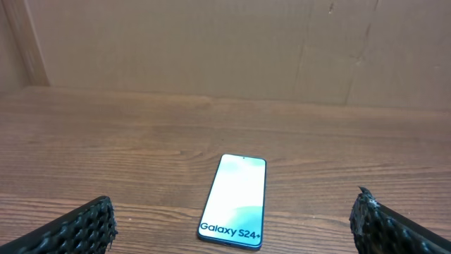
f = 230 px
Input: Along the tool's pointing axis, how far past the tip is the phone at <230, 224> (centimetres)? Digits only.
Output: 12.2
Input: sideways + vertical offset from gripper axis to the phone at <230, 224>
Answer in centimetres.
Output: right 0.6; down 15.0
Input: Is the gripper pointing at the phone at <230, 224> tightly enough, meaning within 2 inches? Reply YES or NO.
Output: NO.
